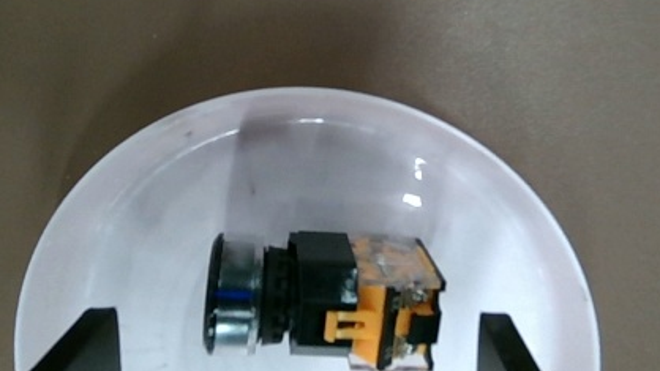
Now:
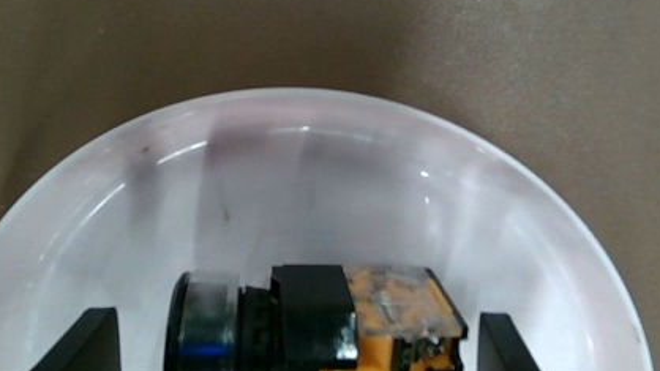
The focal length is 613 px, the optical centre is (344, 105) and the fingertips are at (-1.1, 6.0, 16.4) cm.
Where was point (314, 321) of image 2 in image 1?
[324, 273]
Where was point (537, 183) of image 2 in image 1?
[509, 173]
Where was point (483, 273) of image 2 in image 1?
[462, 243]
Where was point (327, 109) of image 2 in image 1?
[338, 105]
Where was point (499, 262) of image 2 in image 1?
[475, 235]
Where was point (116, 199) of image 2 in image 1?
[162, 175]
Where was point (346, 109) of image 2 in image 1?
[353, 106]
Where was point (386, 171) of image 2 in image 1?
[385, 157]
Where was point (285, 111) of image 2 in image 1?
[303, 106]
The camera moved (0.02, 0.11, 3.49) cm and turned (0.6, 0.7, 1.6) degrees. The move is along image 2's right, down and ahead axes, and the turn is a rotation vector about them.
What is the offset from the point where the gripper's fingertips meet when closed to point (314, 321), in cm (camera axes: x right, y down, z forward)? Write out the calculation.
Same point in image 1: (324, 273)
Lens distortion: small
With the camera's turn undone = (324, 273) rotated by (-0.6, -0.7, -1.6) degrees = (321, 281)
Parallax in y = 281 - 321 = -40 px
Pixels from centre = 281 - 105 = 176 px
Depth = (focal length × move down - pixels from centre × move ahead) / parallax = (613 × 0.11 - 176 × 3.49) / (-40) = (67.43 - 614.24) / (-40) = -546.81 / (-40) = 13.7 cm
Right of the camera = (x - centre x) × depth / focal length = (314 - 344) × 13.7 / 613 = -0.7 cm
Down from the camera = (y - centre y) × depth / focal length = (321 - 105) × 13.7 / 613 = 4.8 cm
Offset = (right, down, depth) - fingertips = (-0.7, 4.8, 13.7) - (-1.1, 6.0, 16.4) = (0.4, -1.2, -2.7) cm
Would closing now pinch that exact spot? maybe
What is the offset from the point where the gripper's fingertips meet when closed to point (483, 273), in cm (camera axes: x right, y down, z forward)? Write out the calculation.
Same point in image 1: (462, 243)
Lens distortion: small
With the camera's turn undone = (462, 243) rotated by (-0.6, -0.7, -1.6) degrees = (458, 246)
Parallax in y = 246 - 273 = -27 px
Pixels from centre = 246 - 105 = 141 px
Depth = (focal length × move down - pixels from centre × move ahead) / parallax = (613 × 0.11 - 141 × 3.49) / (-27) = (67.43 - 492.09) / (-27) = -424.66 / (-27) = 15.7 cm
Right of the camera = (x - centre x) × depth / focal length = (483 - 344) × 15.7 / 613 = 3.6 cm
Down from the camera = (y - centre y) × depth / focal length = (273 - 105) × 15.7 / 613 = 4.3 cm
Offset = (right, down, depth) - fingertips = (3.6, 4.3, 15.7) - (-1.1, 6.0, 16.4) = (4.7, -1.7, -0.7) cm
Would closing now pinch that exact spot? maybe
